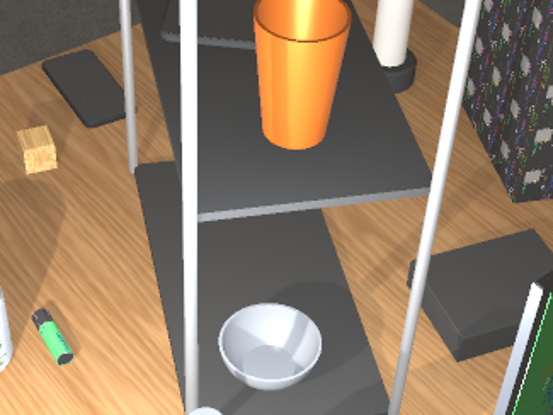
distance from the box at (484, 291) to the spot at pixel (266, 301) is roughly 227 mm
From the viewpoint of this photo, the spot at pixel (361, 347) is 1183 mm away.
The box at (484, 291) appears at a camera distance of 1207 mm.
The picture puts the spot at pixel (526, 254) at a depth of 1251 mm.
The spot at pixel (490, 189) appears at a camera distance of 1382 mm.
